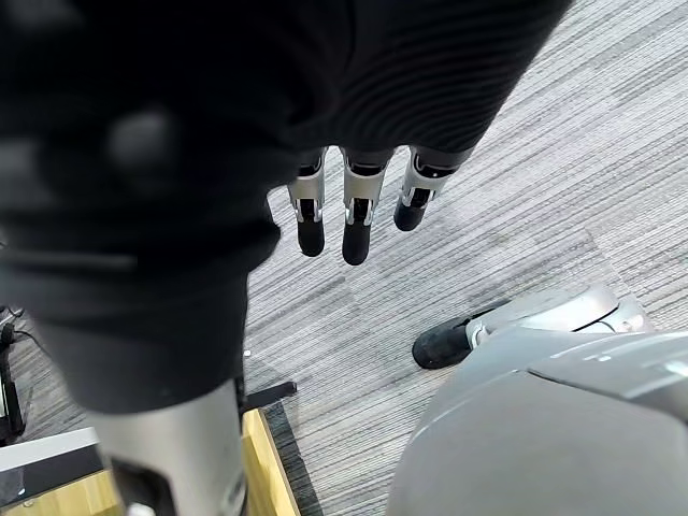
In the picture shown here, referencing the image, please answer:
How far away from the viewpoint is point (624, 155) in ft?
1.591

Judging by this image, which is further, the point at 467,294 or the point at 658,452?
the point at 467,294

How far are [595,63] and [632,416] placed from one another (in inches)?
25.48

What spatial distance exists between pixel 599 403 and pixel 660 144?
1.907 feet

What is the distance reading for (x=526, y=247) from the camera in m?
0.514

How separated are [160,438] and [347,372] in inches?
22.01

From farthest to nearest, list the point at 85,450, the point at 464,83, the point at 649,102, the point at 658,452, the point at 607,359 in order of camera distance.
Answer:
the point at 649,102 > the point at 85,450 > the point at 607,359 > the point at 658,452 > the point at 464,83

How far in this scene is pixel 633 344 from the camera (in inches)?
5.06

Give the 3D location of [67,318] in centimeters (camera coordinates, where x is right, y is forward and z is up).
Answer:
(-3.7, 4.5, -0.7)

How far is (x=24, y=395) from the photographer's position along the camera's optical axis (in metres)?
0.889

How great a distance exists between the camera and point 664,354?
4.41 inches

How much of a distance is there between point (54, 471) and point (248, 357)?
0.401m

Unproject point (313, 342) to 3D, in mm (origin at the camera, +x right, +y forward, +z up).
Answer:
(-41, 621, -136)

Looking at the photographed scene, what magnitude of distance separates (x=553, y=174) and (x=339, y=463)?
1.969ft

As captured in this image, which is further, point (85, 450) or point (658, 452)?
point (85, 450)

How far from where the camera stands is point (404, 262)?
0.578 meters

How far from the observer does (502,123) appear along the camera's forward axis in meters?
0.548

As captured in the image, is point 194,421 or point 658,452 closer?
point 194,421

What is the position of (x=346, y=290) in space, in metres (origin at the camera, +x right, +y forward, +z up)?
(0.022, 0.610, -0.037)

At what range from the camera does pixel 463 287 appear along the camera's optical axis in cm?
53.8

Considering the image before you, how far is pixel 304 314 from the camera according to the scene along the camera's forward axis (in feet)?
2.084

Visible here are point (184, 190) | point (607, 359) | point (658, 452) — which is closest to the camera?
point (184, 190)

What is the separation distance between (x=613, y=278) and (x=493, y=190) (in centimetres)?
21.3
